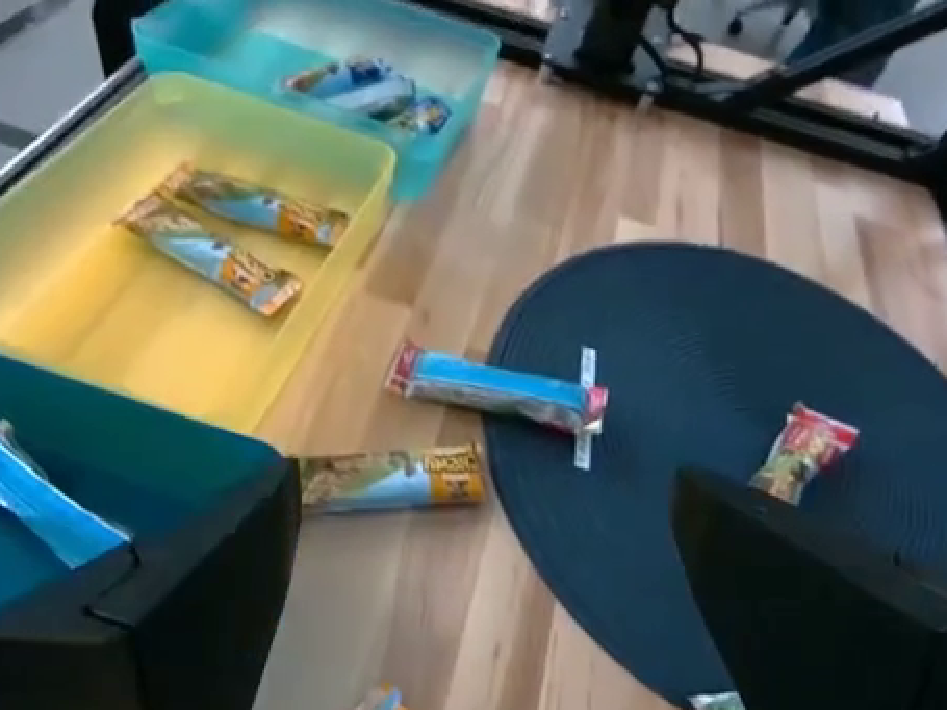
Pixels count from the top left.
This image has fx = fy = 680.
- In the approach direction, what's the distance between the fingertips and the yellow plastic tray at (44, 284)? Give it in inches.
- Around 12.8 inches
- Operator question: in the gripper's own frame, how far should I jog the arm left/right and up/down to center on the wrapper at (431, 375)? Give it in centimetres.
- 1.6 centimetres to the left, 8.5 centimetres down
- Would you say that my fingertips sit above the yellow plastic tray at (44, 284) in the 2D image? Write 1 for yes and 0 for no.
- 0
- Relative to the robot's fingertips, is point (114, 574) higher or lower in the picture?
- Lower
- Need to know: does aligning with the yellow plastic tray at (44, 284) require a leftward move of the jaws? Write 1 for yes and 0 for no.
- 1
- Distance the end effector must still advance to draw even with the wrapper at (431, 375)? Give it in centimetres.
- Around 29.8 centimetres
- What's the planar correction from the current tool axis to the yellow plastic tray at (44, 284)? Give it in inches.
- 10.4 inches to the left, 1.3 inches down
